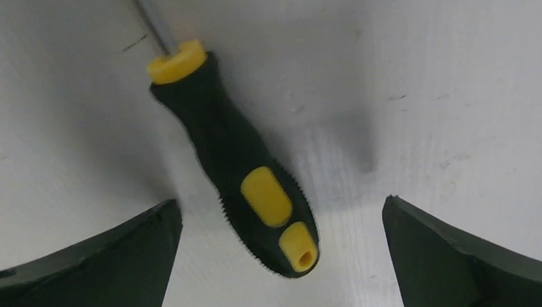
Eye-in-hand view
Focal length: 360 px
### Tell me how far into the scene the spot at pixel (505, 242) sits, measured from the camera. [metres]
0.209m

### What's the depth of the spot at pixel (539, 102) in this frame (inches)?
5.8in

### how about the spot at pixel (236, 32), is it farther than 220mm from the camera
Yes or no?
no

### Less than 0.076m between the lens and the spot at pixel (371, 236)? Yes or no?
no

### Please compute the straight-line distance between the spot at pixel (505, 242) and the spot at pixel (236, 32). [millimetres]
201mm

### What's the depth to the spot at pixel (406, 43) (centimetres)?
12.3cm

